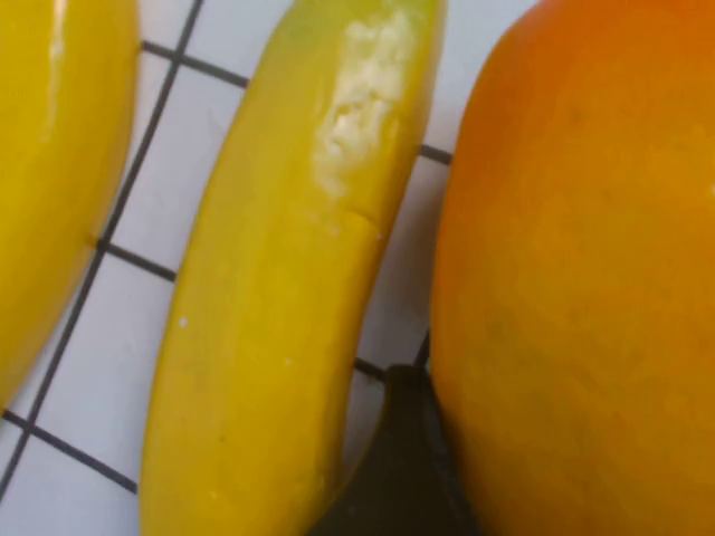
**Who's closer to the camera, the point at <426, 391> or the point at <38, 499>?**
point at <426, 391>

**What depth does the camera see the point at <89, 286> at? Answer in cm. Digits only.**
16.7

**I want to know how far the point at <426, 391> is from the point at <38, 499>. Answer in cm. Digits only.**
11.9

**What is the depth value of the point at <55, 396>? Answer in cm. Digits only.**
16.8

